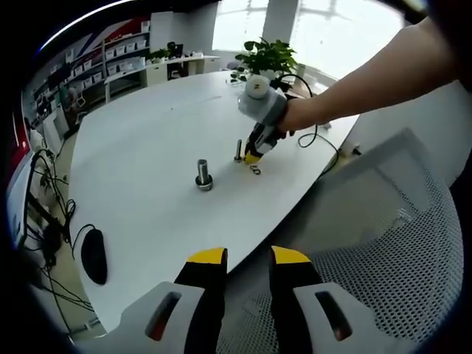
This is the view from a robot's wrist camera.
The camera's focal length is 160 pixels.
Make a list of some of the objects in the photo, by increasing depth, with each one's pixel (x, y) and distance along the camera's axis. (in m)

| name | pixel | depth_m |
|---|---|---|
| silver metal bolt | [203, 180] | 0.295 |
| white desk | [154, 169] | 0.333 |
| green potted plant | [271, 60] | 0.759 |

